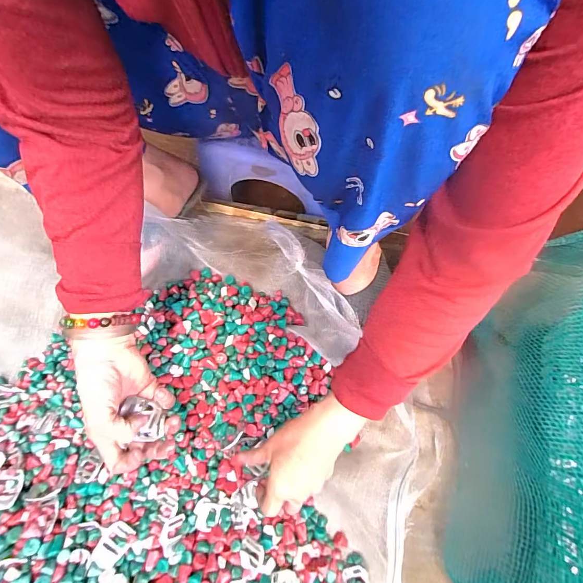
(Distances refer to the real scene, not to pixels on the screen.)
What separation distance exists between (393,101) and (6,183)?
665mm

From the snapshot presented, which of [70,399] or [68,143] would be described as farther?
[70,399]

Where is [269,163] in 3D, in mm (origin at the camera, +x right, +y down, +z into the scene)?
(-33, -192, 516)

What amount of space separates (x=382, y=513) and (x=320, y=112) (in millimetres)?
421

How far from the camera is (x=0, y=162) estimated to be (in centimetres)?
34.0

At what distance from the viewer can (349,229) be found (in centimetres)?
23.3

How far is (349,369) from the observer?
318 millimetres

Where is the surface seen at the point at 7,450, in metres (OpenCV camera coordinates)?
(-0.335, 0.187, 0.412)

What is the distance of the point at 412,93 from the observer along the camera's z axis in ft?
0.41

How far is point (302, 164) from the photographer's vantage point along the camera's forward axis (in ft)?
0.65

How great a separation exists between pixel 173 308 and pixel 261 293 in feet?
0.40

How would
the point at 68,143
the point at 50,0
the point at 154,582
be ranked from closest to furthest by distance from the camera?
1. the point at 50,0
2. the point at 68,143
3. the point at 154,582

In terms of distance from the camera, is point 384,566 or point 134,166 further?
point 384,566

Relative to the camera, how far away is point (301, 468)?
1.136 ft

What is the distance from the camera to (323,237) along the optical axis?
0.54m

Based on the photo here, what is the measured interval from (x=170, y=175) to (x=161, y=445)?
13.36 inches

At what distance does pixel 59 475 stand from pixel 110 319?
0.22 metres

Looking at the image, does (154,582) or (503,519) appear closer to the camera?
(154,582)

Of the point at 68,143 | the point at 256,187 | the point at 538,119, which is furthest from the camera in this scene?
the point at 256,187

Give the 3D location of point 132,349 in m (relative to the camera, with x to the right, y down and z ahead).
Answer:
(-0.160, 0.058, 0.351)

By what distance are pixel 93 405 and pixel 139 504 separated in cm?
16.7

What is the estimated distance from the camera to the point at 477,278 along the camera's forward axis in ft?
0.83

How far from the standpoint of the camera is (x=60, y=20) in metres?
0.22
